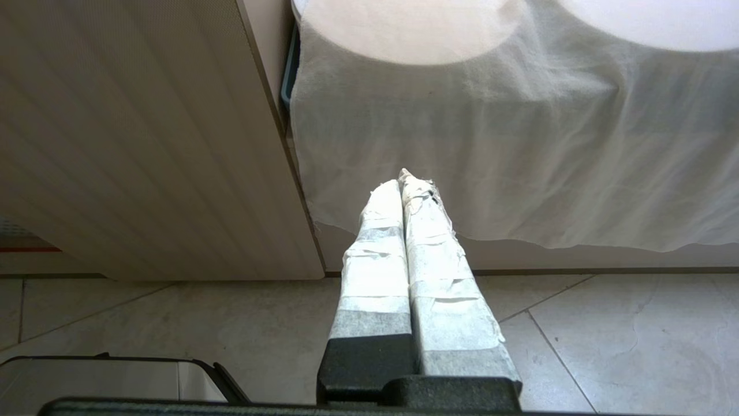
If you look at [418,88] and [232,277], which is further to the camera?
[232,277]

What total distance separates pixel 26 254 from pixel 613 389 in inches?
41.26

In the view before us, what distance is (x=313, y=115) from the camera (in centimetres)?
36.2

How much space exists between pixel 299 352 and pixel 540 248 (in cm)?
44.8

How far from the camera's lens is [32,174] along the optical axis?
41.2 centimetres

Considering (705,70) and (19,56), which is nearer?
(19,56)

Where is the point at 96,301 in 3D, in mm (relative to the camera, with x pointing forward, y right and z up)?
(721, -538, -177)

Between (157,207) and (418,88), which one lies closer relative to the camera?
(418,88)

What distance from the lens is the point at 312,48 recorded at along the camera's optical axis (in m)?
0.346

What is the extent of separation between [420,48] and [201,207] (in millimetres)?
329

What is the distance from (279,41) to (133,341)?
626 millimetres

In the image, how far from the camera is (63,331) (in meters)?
0.692

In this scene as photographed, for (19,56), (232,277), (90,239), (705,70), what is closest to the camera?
(19,56)

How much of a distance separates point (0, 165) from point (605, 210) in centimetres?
71.7

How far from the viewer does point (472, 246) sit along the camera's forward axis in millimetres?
591

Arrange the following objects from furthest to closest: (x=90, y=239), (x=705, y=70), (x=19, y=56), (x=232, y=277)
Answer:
1. (x=232, y=277)
2. (x=90, y=239)
3. (x=705, y=70)
4. (x=19, y=56)

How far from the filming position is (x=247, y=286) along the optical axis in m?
0.727

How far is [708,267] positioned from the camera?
696mm

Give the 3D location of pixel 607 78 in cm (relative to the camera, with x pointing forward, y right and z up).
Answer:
(35.1, 22.9, 12.7)

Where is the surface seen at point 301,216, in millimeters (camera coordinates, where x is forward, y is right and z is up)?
(492, -90, -7)

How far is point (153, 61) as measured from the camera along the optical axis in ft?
0.945

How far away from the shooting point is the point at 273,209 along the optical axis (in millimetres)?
476

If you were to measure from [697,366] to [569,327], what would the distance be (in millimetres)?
211
